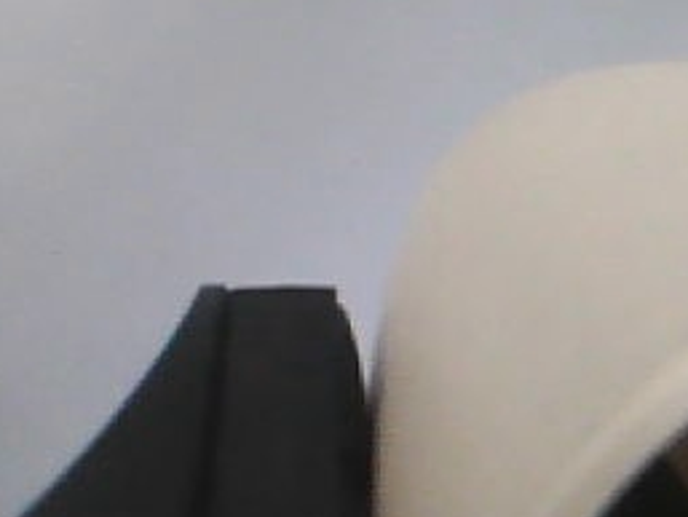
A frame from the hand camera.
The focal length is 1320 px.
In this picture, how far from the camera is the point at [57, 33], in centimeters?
120.3 cm.

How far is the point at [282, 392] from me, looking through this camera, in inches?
4.0 in.

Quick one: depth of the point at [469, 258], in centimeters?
11.2 cm.

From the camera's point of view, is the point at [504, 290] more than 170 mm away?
No.

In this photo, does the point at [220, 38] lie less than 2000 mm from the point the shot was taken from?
Yes.

